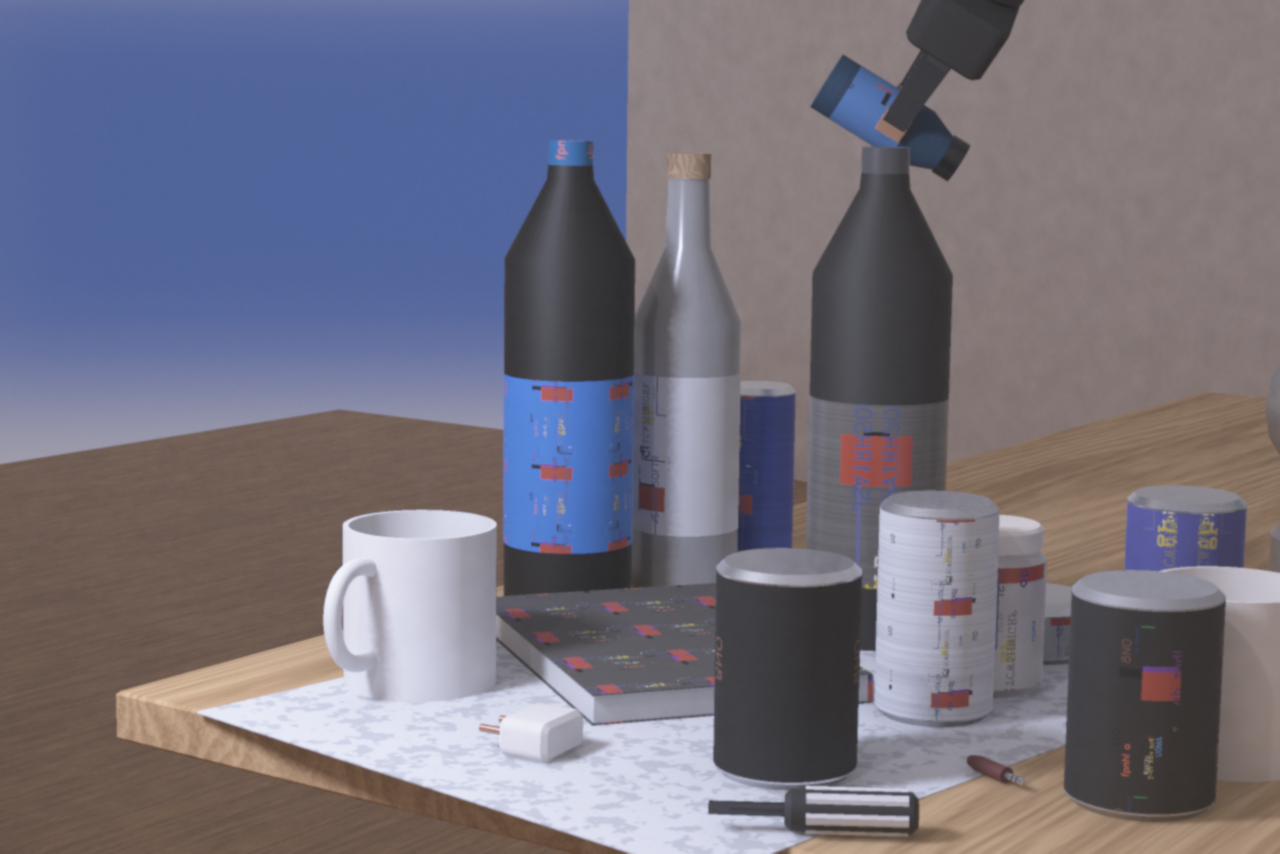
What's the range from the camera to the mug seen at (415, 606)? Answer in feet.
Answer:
4.2ft
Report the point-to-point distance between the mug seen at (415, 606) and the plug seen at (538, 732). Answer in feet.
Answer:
0.5ft
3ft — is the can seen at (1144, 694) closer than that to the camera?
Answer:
No
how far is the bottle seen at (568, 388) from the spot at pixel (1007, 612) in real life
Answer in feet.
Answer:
1.1ft
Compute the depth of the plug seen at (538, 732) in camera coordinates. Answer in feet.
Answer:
3.9ft
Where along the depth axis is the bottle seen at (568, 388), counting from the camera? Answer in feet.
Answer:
4.9ft
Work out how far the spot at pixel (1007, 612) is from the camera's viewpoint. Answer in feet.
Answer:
4.3ft
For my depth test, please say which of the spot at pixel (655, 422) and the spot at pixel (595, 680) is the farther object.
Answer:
The spot at pixel (655, 422)
